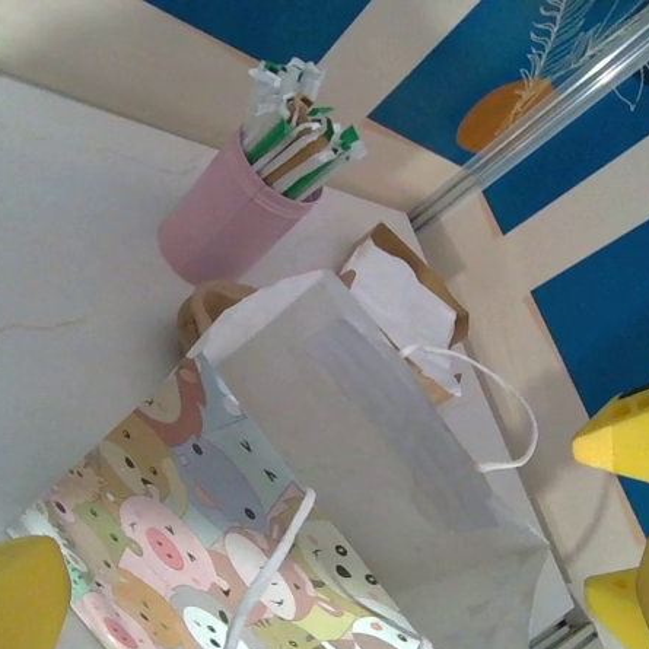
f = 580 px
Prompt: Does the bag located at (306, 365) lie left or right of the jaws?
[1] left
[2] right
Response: 1

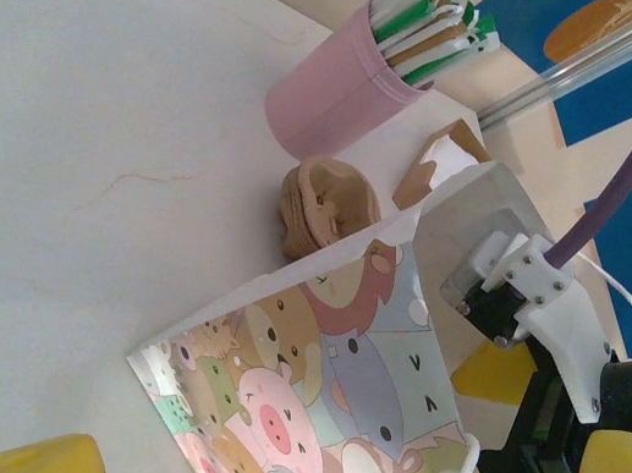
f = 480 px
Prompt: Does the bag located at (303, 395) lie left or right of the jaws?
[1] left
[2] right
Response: 1

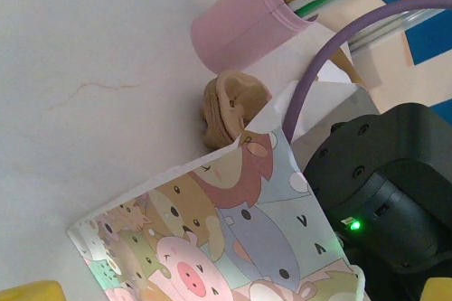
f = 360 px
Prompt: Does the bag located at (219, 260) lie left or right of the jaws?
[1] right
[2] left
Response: 2

